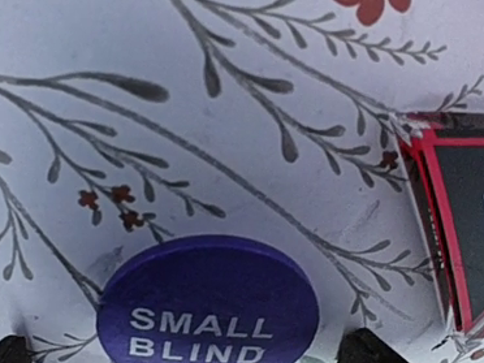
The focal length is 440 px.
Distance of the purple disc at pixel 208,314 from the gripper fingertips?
The purple disc at pixel 208,314 is 1.8cm away.
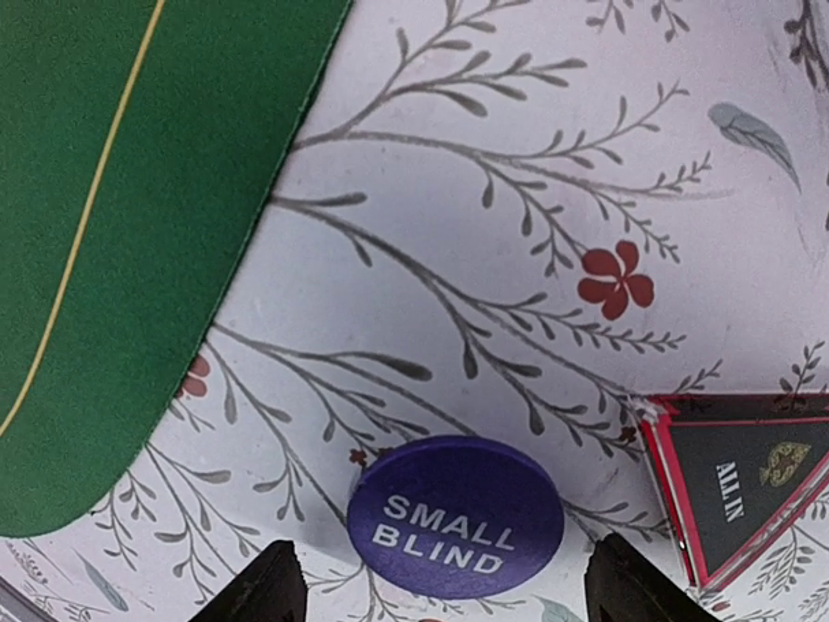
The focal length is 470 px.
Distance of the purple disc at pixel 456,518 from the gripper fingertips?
The purple disc at pixel 456,518 is 1.3cm away.
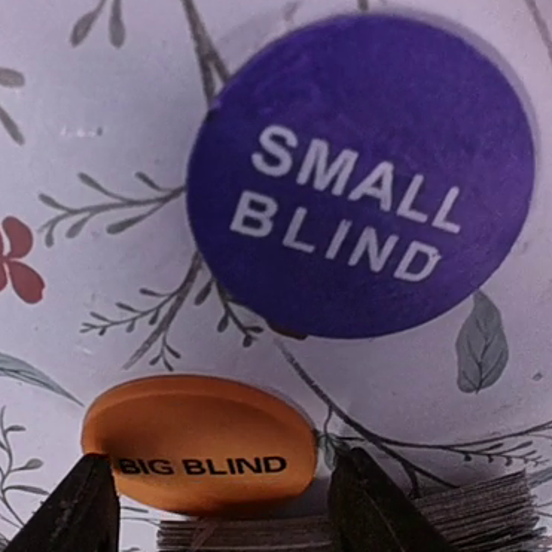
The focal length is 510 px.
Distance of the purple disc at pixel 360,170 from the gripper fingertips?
The purple disc at pixel 360,170 is 6.8cm away.
